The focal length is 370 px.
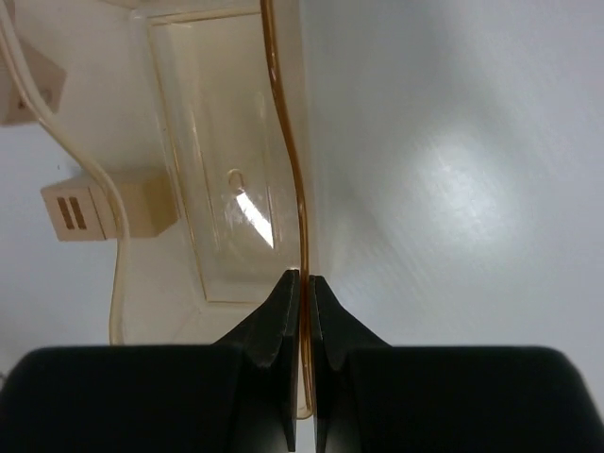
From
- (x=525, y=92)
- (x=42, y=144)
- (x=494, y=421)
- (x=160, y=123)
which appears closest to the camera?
(x=494, y=421)

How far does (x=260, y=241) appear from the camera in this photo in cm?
19.1

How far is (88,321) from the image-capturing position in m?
0.255

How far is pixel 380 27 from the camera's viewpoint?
15.4 cm

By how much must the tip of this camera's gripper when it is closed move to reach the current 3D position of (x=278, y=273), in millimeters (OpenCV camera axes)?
(-13, 1, 48)

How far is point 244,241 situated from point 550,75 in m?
0.154

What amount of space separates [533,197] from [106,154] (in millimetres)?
211

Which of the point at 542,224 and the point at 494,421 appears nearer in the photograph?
the point at 494,421

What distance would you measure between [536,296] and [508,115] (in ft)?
0.308

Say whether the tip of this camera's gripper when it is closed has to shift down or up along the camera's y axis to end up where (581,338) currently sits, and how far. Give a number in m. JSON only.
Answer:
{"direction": "down", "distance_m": 0.035}

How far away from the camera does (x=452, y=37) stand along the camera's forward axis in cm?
15.1

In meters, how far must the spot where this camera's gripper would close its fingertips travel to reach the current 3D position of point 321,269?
0.057

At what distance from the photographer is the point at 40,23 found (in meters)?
0.177

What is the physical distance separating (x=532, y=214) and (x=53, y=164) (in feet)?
0.841

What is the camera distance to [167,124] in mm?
178

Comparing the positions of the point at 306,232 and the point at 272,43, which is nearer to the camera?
the point at 272,43

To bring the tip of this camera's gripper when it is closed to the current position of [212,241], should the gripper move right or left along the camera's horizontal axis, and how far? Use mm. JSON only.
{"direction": "left", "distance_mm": 47}

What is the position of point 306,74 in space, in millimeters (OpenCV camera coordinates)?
(-1, -70, 165)

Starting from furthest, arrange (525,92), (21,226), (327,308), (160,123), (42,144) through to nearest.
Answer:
(21,226) → (42,144) → (160,123) → (525,92) → (327,308)

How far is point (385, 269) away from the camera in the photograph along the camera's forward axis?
198 millimetres

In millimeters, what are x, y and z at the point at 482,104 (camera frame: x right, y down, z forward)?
(75, -55, 159)

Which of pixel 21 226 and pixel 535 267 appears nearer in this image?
pixel 535 267

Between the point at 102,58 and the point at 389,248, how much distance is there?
16.8 cm

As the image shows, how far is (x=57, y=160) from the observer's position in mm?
209

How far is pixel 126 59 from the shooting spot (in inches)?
6.77

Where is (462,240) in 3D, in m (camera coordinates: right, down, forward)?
(0.077, 0.004, 0.184)

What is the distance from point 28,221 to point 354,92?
21.4 cm
